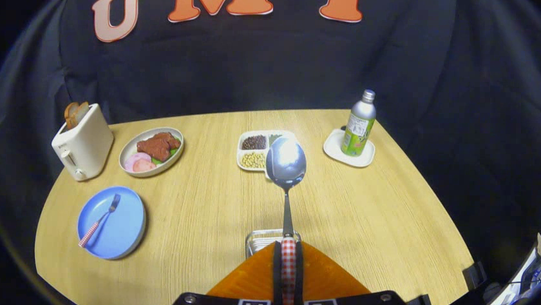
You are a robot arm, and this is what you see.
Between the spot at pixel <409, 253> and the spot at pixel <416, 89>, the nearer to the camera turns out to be the spot at pixel <409, 253>.
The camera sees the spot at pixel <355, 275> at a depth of 27.6 centimeters.
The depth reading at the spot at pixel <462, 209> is 47.5 centimeters.
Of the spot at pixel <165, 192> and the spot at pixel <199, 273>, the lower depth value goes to the spot at pixel <199, 273>.
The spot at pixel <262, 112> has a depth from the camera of 70.8 centimeters.
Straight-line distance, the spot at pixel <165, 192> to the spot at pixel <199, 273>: 23.2 centimeters.
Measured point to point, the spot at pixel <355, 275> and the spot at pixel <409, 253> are 12.1 centimeters apart.
